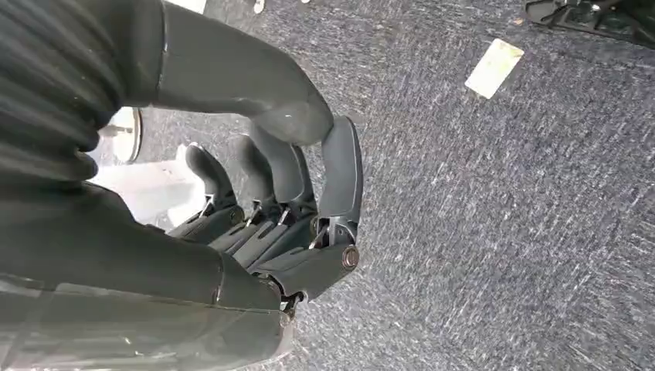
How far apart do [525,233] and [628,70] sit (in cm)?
27.1

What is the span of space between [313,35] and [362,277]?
0.595 metres

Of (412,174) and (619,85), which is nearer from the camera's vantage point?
(619,85)

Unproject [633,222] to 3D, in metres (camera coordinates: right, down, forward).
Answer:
(0.429, 0.049, 0.465)

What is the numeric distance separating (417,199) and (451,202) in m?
0.068

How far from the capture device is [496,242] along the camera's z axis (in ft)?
1.891

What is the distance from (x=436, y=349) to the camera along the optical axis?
25.49 inches

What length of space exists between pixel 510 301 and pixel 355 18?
650 mm

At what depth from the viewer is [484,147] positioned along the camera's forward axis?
23.01 inches

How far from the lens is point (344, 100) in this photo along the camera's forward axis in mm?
771

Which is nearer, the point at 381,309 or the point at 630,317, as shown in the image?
the point at 630,317

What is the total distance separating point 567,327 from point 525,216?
17.9 cm

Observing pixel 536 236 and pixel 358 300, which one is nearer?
pixel 536 236

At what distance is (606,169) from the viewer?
18.94 inches

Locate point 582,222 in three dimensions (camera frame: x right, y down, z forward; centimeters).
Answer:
(38.5, 5.3, 50.0)

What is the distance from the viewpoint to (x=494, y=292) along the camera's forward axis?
580 mm

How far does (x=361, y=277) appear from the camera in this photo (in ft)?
2.473

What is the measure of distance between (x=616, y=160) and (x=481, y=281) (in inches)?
10.90

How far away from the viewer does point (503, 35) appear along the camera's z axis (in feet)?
1.842

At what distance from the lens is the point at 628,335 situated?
0.472 m

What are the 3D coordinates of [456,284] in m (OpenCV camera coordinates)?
(0.240, 0.181, 0.621)
